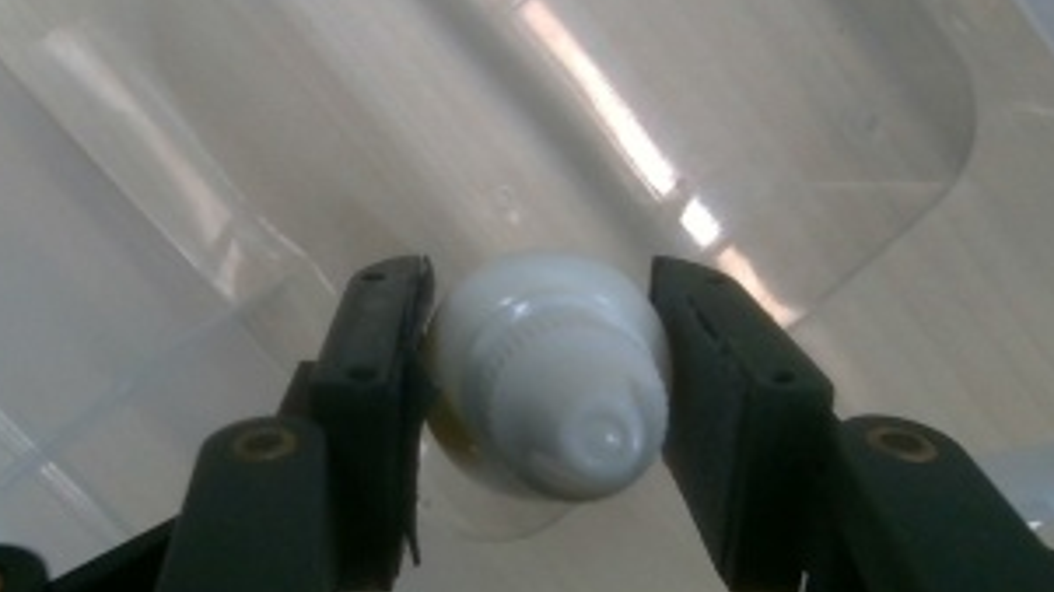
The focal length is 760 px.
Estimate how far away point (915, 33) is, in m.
0.185
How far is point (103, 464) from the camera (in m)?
0.194
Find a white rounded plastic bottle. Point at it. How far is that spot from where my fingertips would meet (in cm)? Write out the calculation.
Where the fingertips would meet: at (524, 310), depth ≈ 11.2 cm
White rounded plastic bottle: at (548, 380), depth ≈ 7.9 cm
Forward = object depth − fingertip depth = 7.9 − 11.2 = -3.3 cm
Right of the fingertips ≈ 0.0 cm
Down from the fingertips ≈ 0.5 cm
Total distance = √(forward² + right² + down²) = √((-3.3)² + 0.0² + 0.5²) = 3.3 cm
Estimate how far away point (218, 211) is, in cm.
18.5
